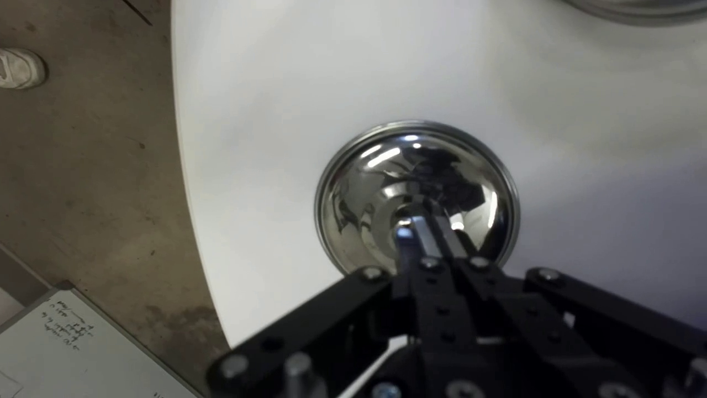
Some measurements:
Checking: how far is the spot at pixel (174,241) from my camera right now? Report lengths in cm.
Approx. 123 centimeters.

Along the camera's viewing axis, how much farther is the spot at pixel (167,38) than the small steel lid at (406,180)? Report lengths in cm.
Approx. 79 centimeters.

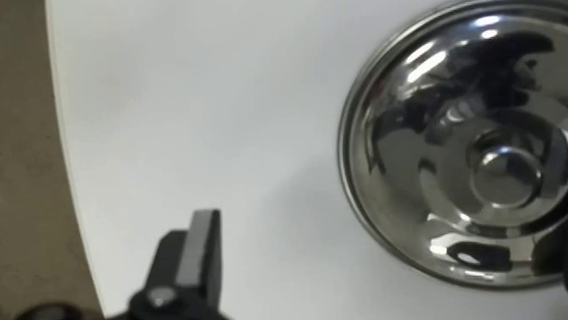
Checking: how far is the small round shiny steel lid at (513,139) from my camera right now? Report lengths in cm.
Approx. 19 centimeters.

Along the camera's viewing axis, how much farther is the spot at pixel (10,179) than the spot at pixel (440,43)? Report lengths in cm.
Approx. 104 centimeters.

